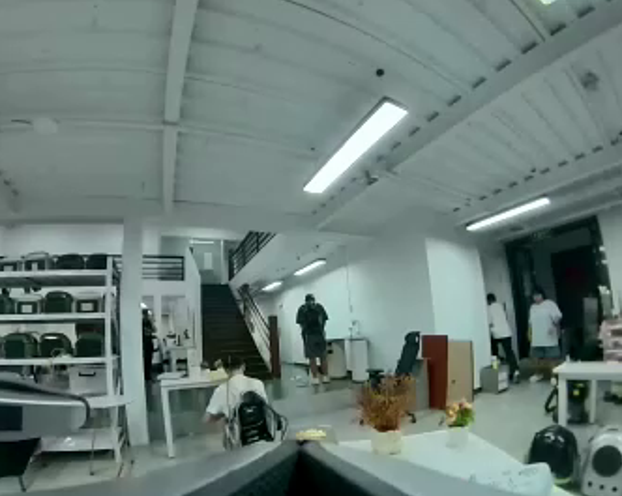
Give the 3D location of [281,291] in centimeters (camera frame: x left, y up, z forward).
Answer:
(50.6, -74.2, 486.5)

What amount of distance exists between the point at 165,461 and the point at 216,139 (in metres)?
2.908

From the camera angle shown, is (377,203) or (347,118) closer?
(347,118)

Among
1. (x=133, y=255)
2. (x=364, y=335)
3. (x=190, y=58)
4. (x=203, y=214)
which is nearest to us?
(x=190, y=58)

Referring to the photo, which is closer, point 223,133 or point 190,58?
point 190,58

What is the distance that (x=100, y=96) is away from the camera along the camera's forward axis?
1668 millimetres

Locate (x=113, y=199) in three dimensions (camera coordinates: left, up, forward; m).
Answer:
(2.292, 0.653, 2.950)

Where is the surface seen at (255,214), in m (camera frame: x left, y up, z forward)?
(0.721, 0.453, 3.721)

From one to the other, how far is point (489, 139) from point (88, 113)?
3.431m

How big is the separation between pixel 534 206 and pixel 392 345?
2.661 meters

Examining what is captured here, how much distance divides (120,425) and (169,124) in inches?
115.28

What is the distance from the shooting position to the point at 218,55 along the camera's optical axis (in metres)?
1.618

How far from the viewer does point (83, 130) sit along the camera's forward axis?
1.906m

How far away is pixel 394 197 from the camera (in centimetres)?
366.9

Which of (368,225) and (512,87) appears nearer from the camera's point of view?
(512,87)

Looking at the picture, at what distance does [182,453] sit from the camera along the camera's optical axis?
2.121m

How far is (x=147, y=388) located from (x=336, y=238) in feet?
10.838

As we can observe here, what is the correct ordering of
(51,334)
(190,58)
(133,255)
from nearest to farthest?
(190,58)
(51,334)
(133,255)

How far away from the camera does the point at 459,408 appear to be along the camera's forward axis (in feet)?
2.408

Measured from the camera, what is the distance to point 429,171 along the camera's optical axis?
3.085 m

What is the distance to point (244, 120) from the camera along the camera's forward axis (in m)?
2.208

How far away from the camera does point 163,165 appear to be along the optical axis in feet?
7.707

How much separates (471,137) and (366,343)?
326.7 centimetres
